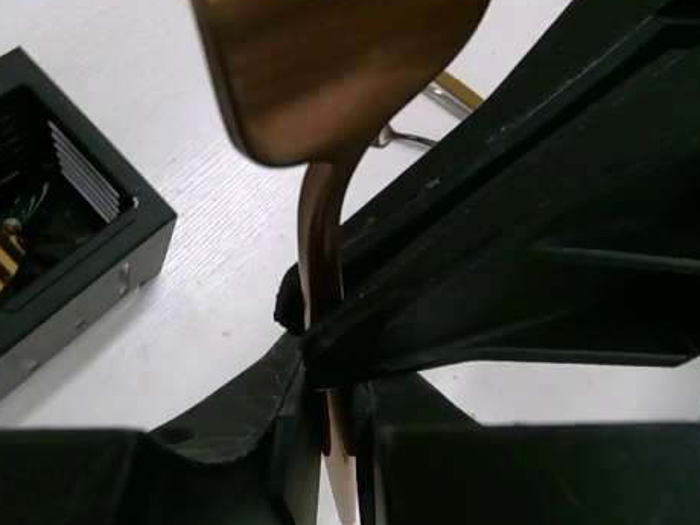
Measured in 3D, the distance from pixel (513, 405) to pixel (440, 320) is 415 mm.
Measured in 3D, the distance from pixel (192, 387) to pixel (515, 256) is 342 mm.
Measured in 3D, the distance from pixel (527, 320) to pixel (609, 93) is 41 mm.
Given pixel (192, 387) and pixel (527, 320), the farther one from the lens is pixel (192, 387).
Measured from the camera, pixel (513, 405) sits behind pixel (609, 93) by 395 mm.
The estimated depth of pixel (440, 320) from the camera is 90 mm.
